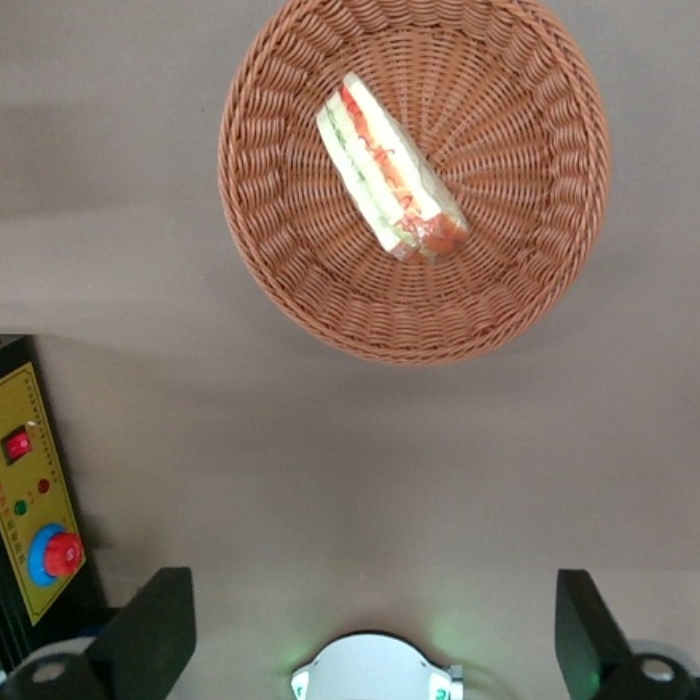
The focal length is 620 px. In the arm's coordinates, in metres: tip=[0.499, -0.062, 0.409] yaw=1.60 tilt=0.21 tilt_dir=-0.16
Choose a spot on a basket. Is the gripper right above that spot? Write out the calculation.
Basket: pixel (476, 70)
Spot straight below the gripper: (425, 275)
Error right in the picture ≈ 0.042 m
Error up in the picture ≈ 0.159 m
Picture right, in the arm's axes = (cos(yaw), sin(yaw)) = (cos(1.60), sin(1.60)) = (-0.029, 1.000)
Picture up, in the arm's axes = (-sin(yaw), cos(yaw)) = (-1.000, -0.029)
Move = error right * picture right + error up * picture up = 0.042 * (-0.029, 1.000) + 0.159 * (-1.000, -0.029) = (-0.160, 0.037) m
Goal = tip + move = (0.499, -0.062) + (-0.160, 0.037) = (0.339, -0.025) m
Distance to move = sqrt((-0.160)^2 + 0.037^2) = 0.164 m
Lined up (within 0.02 m)? 0.164 >= 0.02, so no
